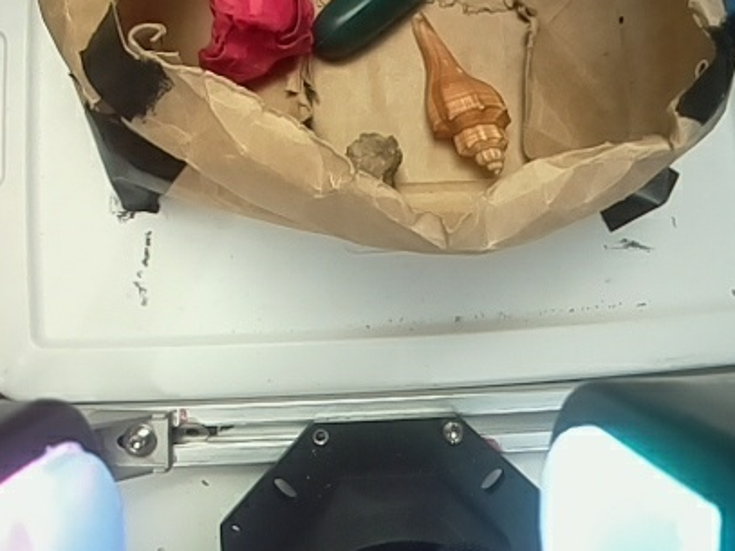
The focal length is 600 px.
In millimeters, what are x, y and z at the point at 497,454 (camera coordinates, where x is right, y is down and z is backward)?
(58, 80, -279)

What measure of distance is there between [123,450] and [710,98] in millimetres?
273

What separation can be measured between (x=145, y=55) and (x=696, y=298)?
0.274m

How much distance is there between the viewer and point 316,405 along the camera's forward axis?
29.1 centimetres

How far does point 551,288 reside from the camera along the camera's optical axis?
296 mm

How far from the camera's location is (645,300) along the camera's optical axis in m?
0.299

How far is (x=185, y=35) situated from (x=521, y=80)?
0.168 metres

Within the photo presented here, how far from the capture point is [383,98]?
288 mm

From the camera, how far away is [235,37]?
24.9 centimetres

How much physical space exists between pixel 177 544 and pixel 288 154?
22.0 centimetres

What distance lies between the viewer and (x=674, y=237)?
0.300 m

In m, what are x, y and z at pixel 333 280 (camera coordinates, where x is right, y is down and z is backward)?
(-0.016, 0.003, -0.290)

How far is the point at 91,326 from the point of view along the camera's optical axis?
283 mm

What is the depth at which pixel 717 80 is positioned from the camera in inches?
6.83

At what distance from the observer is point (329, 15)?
267 millimetres

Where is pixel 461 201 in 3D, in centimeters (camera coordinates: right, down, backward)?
(4.5, -3.5, -29.0)

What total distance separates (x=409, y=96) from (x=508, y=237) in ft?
0.460

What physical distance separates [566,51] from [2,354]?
318 mm
